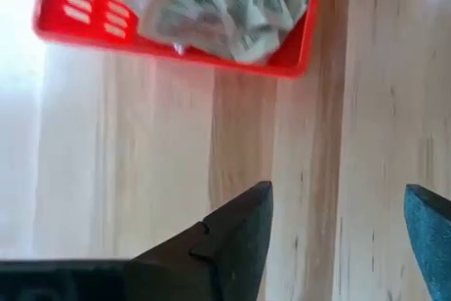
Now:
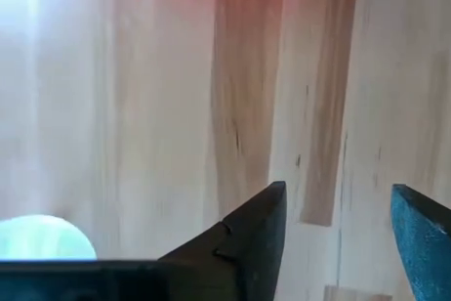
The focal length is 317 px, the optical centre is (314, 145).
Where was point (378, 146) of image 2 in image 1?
[373, 227]
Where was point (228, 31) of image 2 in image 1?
[226, 122]
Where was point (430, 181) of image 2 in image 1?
hidden
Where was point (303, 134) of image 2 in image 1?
[299, 218]
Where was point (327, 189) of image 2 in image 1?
[325, 271]
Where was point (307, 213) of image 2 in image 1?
[306, 297]
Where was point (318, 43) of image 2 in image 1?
[311, 131]
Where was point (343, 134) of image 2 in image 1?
[338, 217]
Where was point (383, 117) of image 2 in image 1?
[376, 200]
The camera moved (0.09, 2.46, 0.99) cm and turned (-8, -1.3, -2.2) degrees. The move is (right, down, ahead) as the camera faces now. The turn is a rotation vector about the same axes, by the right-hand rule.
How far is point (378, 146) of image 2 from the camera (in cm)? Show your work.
Same point in image 1: (373, 227)
Lens distortion: small
With the camera's turn undone = (373, 227) rotated by (8, 1.3, 2.2) degrees = (377, 184)
Disparity in y = 184 - 146 = 38 px
Pixels from centre = 184 - 145 = 39 px
Depth = (focal length * move down - pixels from centre * move ahead) / disparity = (317 * 2.46 - 39 * 0.99) / 38 = (779.82 - 38.61) / 38 = 741.21 / 38 = 19.5 cm
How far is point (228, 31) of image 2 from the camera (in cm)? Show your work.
Same point in image 1: (226, 122)
Lens distortion: small
With the camera's turn undone = (226, 122) rotated by (8, 1.3, 2.2) degrees = (234, 74)
Disparity in y = 74 - 31 = 43 px
Pixels from centre = 74 - 145 = -71 px
Depth = (focal length * move down - pixels from centre * move ahead) / disparity = (317 * 2.46 - (-71) * 0.99) / 43 = (779.82 - (-70.29)) / 43 = 850.11 / 43 = 19.8 cm
